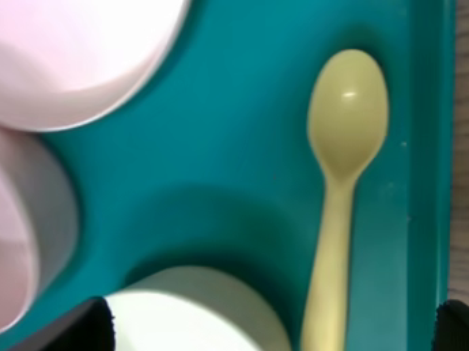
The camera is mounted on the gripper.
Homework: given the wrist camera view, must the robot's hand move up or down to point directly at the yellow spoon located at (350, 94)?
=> up
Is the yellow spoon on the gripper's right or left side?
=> right
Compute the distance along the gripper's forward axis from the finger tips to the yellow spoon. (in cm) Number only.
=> 10.7
